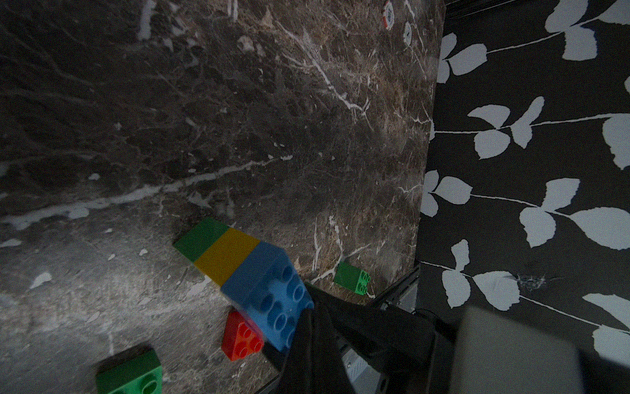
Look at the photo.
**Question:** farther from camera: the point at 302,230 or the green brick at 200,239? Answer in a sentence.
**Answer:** It's the point at 302,230.

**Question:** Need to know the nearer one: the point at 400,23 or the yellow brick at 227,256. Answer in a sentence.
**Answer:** The yellow brick at 227,256 is nearer.

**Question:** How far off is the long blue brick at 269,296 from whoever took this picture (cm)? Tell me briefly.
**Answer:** About 10.3 centimeters.

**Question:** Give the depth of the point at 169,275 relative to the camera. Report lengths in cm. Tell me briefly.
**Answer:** 16.5 centimeters.

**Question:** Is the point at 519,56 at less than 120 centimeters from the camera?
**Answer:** yes

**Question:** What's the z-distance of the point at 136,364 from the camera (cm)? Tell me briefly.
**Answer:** Roughly 14.9 centimeters from the viewpoint.

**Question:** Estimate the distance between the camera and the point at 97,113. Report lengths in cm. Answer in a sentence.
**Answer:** It's 12.7 centimeters away.

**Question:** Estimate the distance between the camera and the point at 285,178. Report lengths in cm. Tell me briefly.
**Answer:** 24.2 centimeters from the camera.

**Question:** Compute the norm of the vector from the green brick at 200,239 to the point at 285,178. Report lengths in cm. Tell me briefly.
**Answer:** Approximately 11.2 centimeters.

